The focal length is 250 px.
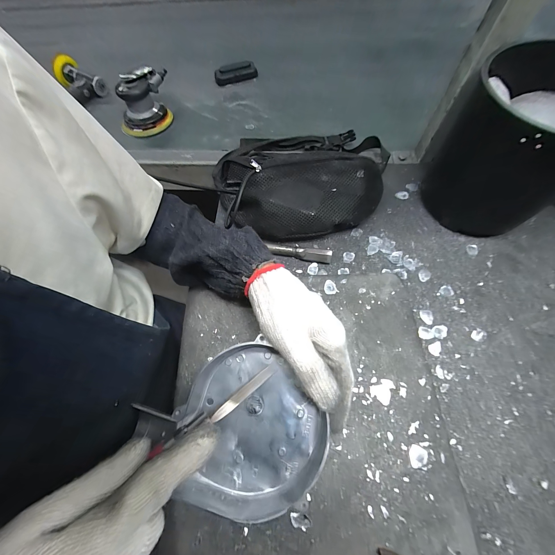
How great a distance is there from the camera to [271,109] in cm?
63.4

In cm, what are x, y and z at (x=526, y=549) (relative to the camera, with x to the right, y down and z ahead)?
(24.5, 26.7, 24.1)

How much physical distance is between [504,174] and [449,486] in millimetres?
349

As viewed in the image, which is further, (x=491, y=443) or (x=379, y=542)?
(x=491, y=443)

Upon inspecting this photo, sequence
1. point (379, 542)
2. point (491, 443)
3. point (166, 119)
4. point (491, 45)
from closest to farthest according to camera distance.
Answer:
point (379, 542) → point (491, 443) → point (491, 45) → point (166, 119)

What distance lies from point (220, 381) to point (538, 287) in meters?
0.458

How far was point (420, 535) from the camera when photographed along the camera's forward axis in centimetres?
22.6

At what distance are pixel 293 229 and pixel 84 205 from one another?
253 mm

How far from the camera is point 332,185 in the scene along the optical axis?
15.22 inches

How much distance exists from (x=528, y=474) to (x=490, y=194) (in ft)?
1.081

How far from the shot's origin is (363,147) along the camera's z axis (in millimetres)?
498

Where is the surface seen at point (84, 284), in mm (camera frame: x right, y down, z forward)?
(-176, 7, 223)

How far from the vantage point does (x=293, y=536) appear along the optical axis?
23.1 cm

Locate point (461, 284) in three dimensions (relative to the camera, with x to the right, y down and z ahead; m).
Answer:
(0.272, 0.011, 0.362)

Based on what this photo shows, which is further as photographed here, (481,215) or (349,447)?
(481,215)

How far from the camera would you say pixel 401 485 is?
243mm

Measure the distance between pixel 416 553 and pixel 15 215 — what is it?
42.9 centimetres

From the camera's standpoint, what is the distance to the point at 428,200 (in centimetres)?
42.9

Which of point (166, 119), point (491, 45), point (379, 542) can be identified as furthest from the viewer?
point (166, 119)

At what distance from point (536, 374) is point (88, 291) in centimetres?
51.8

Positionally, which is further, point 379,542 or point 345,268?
point 345,268

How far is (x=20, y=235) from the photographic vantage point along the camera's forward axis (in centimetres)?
17.6

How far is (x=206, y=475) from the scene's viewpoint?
24.8 cm
